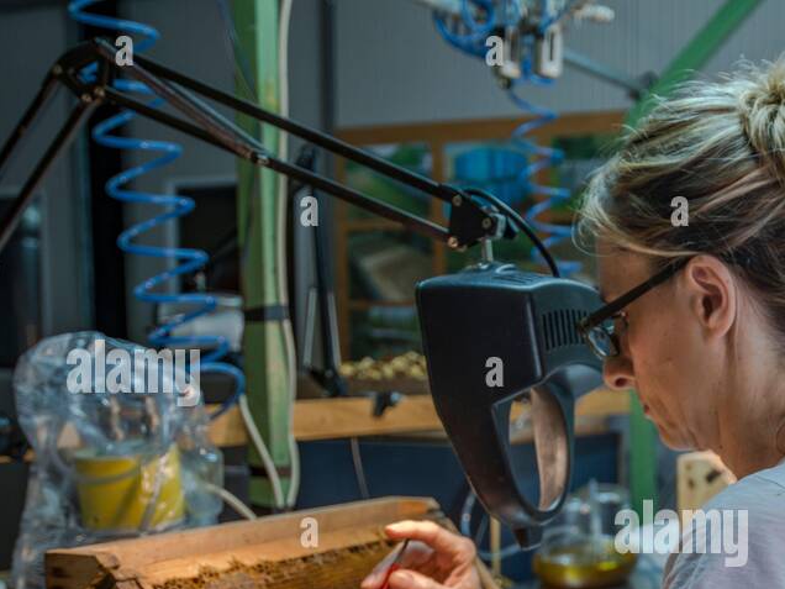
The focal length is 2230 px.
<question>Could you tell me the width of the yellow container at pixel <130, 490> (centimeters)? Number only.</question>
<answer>14.2</answer>
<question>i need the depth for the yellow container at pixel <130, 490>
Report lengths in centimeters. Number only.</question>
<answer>294.4</answer>
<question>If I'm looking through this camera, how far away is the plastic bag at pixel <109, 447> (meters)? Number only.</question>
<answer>2.980</answer>
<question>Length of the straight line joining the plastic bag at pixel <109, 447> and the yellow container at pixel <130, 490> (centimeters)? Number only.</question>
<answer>7.9</answer>
